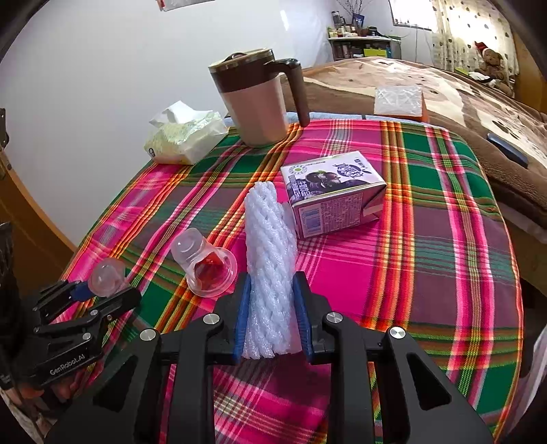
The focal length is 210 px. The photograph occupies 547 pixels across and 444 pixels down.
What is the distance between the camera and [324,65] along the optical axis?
76.2 centimetres

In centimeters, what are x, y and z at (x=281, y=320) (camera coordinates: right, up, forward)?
(0.7, -4.5, 9.4)

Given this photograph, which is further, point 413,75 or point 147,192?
point 413,75

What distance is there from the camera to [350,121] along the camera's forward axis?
255mm

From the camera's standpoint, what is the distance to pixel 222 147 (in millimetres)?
309

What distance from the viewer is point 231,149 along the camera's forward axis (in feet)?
0.961

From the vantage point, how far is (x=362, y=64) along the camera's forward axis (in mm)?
817

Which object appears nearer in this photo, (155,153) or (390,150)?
(390,150)

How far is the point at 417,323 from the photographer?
9.3 centimetres

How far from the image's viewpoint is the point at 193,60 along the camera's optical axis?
0.906m

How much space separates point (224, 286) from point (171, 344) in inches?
3.22

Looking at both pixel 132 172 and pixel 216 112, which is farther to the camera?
pixel 132 172

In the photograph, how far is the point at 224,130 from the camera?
0.321 meters

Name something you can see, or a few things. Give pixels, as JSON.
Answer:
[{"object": "foam net", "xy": [270, 270]}]

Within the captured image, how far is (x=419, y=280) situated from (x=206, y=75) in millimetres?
1409

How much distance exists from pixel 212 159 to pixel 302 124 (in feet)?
0.443

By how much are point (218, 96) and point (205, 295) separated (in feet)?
4.462

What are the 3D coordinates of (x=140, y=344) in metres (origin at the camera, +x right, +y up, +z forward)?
(-0.045, -0.042, 0.057)
